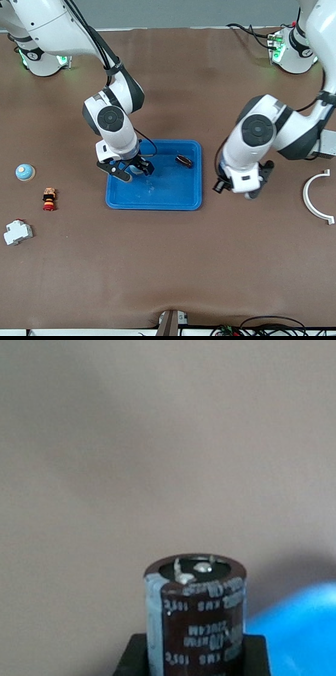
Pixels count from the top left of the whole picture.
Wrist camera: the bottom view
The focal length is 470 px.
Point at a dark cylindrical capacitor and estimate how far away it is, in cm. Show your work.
Pixel: (193, 641)
Edge pixels: (146, 643), (242, 643)
Size in pixels = 242 - 146 = 96 px
Actual size ≈ 2.9 cm
Depth = focal length × actual size / size in pixels = 470 × 2.9 / 96 = 14.2 cm
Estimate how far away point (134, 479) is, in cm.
26.8
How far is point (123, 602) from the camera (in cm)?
28.3
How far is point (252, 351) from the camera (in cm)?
25.6
